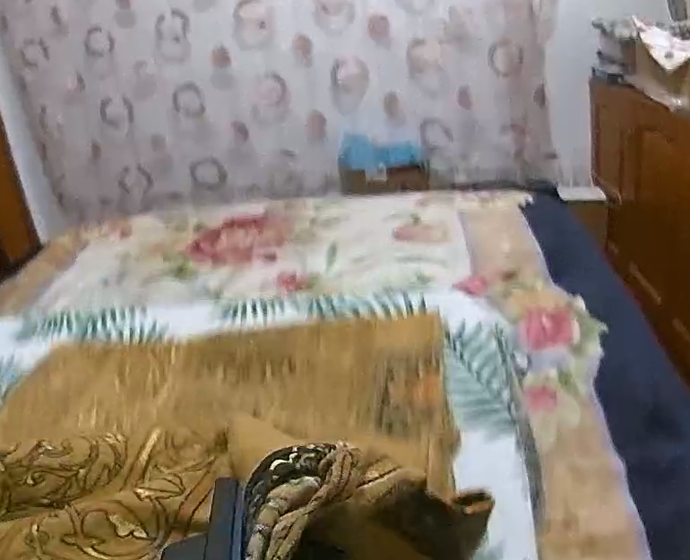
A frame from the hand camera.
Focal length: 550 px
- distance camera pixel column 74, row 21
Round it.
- 1.93 m
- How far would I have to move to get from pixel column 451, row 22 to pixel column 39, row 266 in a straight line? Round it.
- 1.66 m
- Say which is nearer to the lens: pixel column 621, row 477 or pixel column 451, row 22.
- pixel column 621, row 477
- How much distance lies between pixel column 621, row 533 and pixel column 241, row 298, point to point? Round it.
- 0.80 m
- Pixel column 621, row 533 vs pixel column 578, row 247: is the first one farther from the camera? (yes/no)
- no
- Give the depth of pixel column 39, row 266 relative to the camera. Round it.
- 1.28 m
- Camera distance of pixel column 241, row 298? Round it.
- 1.07 m
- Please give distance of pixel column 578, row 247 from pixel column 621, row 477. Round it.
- 0.68 m
